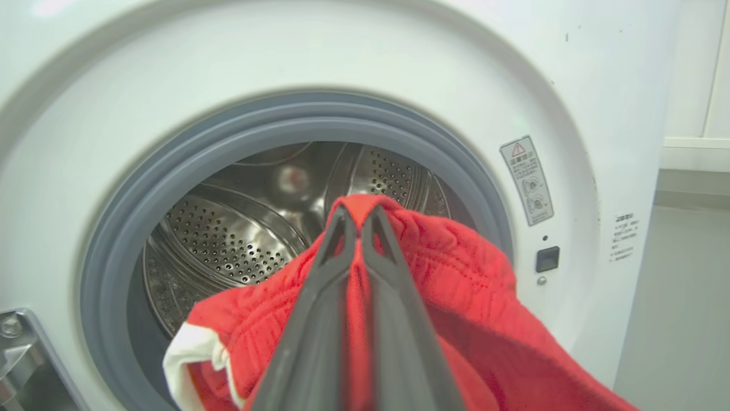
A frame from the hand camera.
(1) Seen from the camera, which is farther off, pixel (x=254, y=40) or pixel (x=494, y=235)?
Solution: pixel (x=494, y=235)
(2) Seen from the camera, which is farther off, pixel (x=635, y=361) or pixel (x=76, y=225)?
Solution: pixel (x=635, y=361)
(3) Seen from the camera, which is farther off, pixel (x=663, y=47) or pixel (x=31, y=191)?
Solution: pixel (x=663, y=47)
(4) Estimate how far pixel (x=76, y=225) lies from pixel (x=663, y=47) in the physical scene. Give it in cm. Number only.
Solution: 42.8
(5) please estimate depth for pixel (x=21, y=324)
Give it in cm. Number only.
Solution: 22.1
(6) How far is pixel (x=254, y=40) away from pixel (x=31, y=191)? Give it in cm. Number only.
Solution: 16.0
